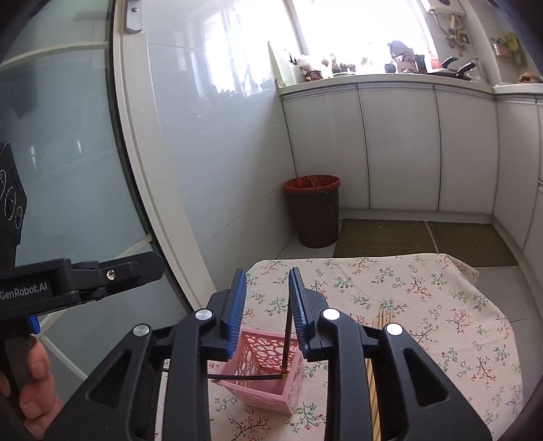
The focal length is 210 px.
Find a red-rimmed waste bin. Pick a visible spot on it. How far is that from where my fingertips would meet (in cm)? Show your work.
Where the fingertips would meet: pixel (269, 283), depth ≈ 12.9 cm
Red-rimmed waste bin: pixel (312, 196), depth ≈ 84.5 cm
Ahead = object depth − fingertip depth = 84.5 − 12.9 = 71.6 cm
Right of the fingertips ≈ 18.2 cm
Down from the fingertips ≈ -15.4 cm
Total distance = √(ahead² + right² + down²) = √(71.6² + 18.2² + (-15.4)²) = 75.5 cm
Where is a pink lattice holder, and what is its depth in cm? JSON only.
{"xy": [259, 352], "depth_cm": 23.1}
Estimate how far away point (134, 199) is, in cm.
29.0
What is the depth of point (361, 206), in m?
1.054
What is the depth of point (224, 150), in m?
0.631
